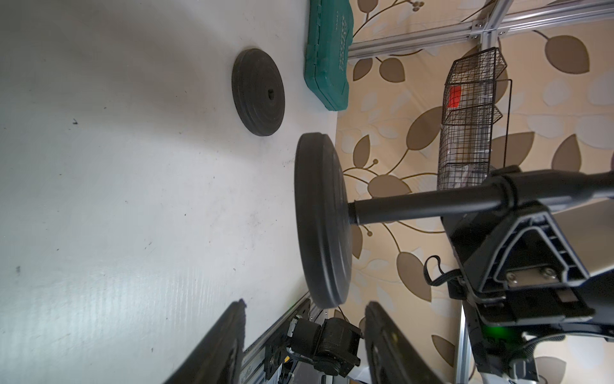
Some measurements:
the ridged black disc located at (259, 96) sideways correction: left 65mm
remaining stroke from the fingertips to the ridged black disc located at (259, 96): 257mm
Tool tip up/down in camera frame to the ridged black disc located at (259, 96): up
